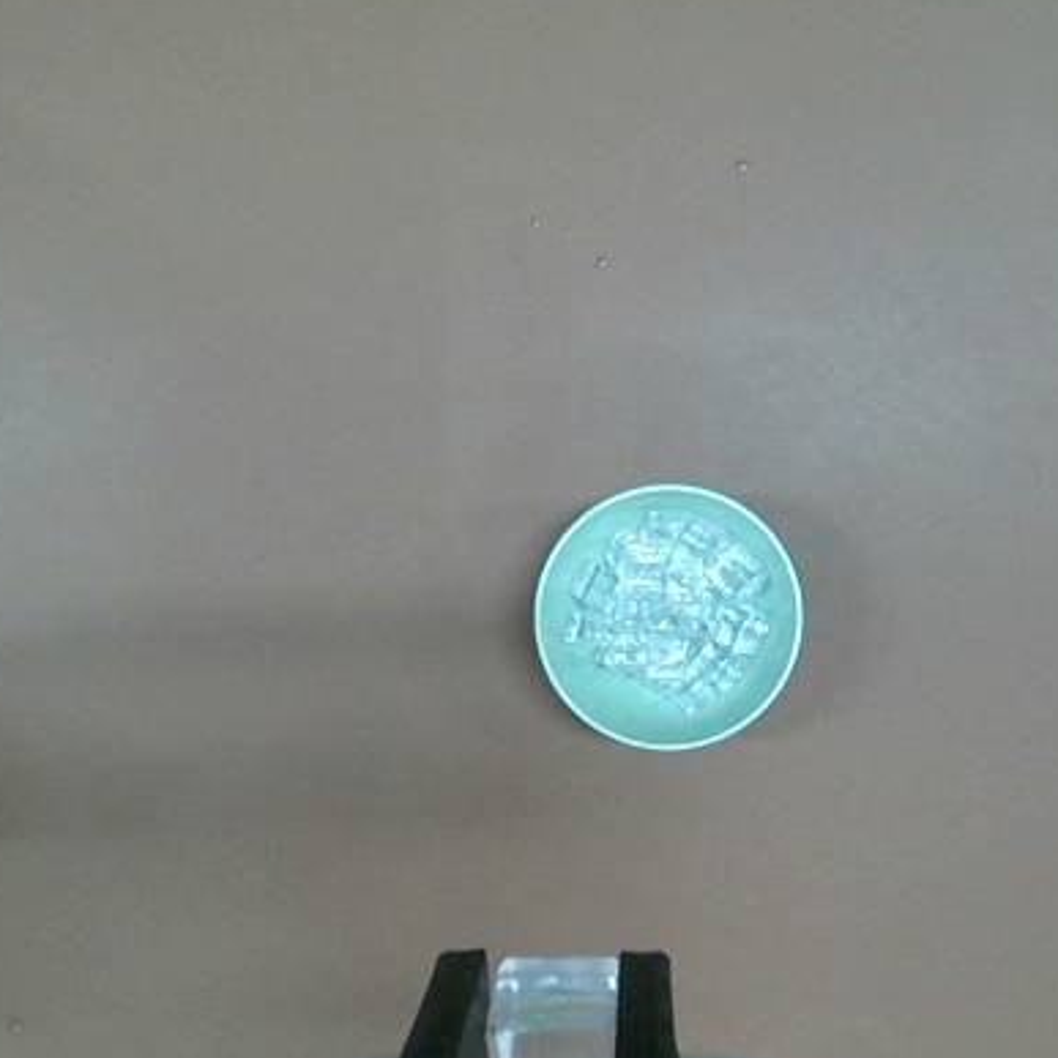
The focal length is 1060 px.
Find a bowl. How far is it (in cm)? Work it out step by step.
Pixel: (605, 701)
Edges: (537, 617), (802, 617)
Apparent span = 802 - 537 = 265 px
Real span ≈ 13.6 cm
Distance = focal length * real span / apparent span = 1060 * 13.6 / 265 = 54.4 cm
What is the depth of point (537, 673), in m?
0.591
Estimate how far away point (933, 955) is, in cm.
60.7
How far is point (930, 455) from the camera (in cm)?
56.8
